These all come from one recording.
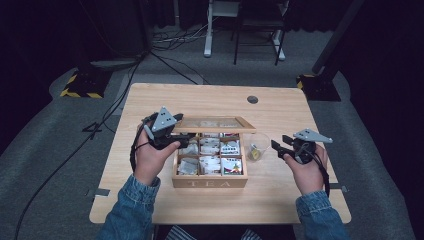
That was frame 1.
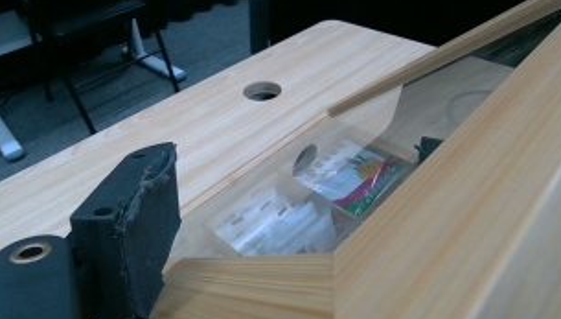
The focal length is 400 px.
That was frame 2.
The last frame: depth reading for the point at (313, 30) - 67cm
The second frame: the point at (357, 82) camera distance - 53cm
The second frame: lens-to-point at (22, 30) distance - 165cm
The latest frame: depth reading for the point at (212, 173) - 40cm
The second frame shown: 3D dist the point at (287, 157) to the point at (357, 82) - 27cm
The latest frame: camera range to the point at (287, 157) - 30cm
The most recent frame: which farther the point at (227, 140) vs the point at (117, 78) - The point at (117, 78)
